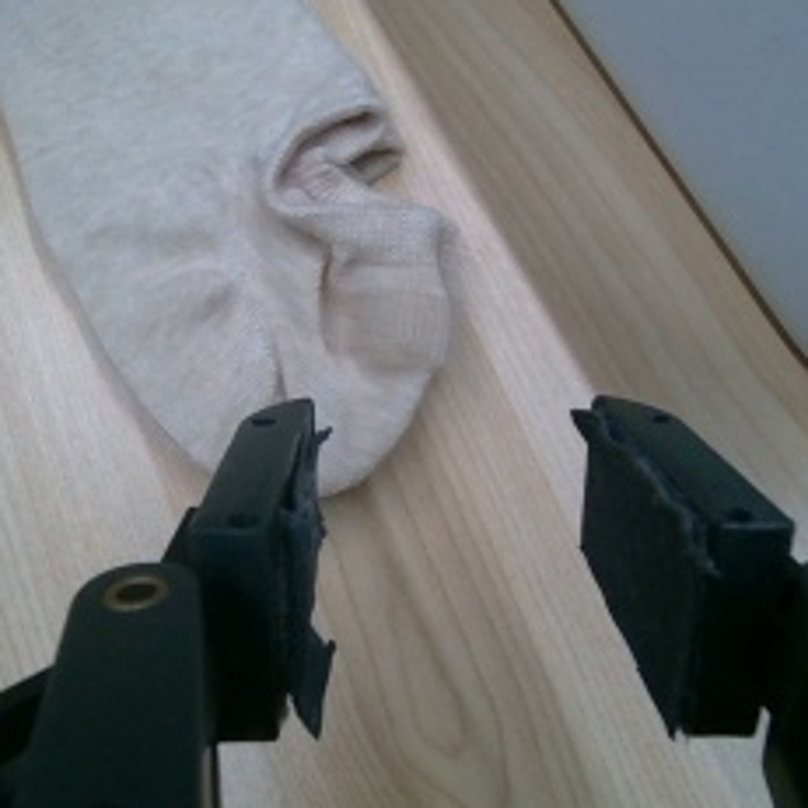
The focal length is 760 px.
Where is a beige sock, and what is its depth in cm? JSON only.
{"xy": [204, 141], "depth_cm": 18.9}
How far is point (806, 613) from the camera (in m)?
0.064
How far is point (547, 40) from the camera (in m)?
0.199
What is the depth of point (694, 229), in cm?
18.2
